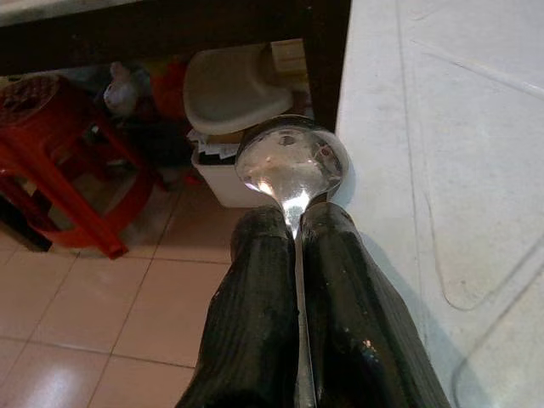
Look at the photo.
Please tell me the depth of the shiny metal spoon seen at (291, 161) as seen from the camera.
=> 0.124 m
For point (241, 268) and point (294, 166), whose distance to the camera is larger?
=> point (294, 166)
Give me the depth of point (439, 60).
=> 0.163 m
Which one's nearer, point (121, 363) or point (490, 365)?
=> point (490, 365)
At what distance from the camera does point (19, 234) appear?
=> 1.059 m
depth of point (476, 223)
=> 0.105 m
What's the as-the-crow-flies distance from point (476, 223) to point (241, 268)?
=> 0.078 m
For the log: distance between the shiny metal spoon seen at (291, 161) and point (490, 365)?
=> 0.082 m
